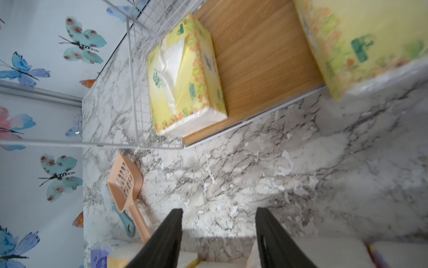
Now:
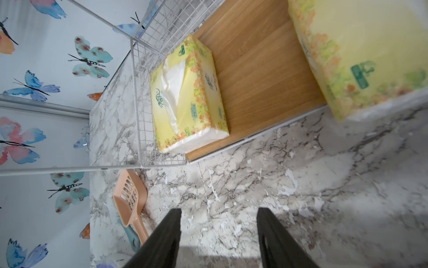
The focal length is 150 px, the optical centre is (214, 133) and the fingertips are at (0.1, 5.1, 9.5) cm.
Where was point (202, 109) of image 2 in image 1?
[201, 88]
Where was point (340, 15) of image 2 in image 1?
out of view
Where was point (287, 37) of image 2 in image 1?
[288, 18]
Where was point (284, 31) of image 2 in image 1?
[285, 12]
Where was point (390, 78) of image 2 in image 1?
[389, 51]
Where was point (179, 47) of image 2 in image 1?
[178, 26]
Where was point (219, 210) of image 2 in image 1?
[215, 192]
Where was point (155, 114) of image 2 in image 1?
[152, 95]
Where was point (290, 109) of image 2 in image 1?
[289, 91]
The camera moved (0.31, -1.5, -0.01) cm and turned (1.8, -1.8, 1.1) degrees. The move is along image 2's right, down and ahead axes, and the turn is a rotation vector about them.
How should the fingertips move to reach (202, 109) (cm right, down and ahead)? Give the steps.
Same point in image 1: (201, 88)
Lens distortion: small, but non-square pixels can throw off triangulation
Estimated depth ~ 16.4 cm
Right of the camera ~ -1.3 cm
Down from the camera ~ -2.4 cm
From the fingertips = (right, down, depth) - fingertips = (-1.3, -2.4, 16.4) - (0.1, 5.1, 9.5) = (-1.4, -7.5, 6.9) cm
Between the fingers? no
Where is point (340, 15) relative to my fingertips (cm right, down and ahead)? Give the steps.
Same point in image 1: out of view, so can't triangulate
Estimated depth ~ 9.8 cm
Right of the camera ~ 8.2 cm
Down from the camera ~ -7.2 cm
From the fingertips = (right, down, depth) - fingertips = (8.2, -7.2, 9.8) - (0.1, 5.1, 9.5) = (8.1, -12.3, 0.3) cm
Between the fingers? no
